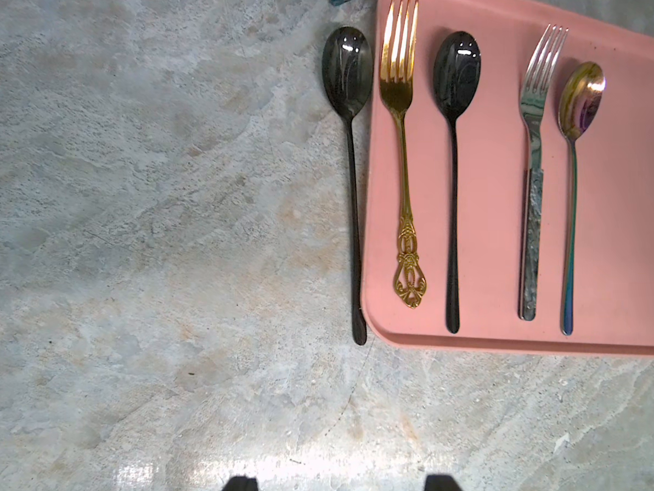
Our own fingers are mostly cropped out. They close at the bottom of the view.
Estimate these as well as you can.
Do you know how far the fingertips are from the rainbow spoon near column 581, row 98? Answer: Looks like 35.3 cm.
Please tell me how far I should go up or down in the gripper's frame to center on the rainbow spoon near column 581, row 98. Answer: Move the gripper 7.6 cm up.
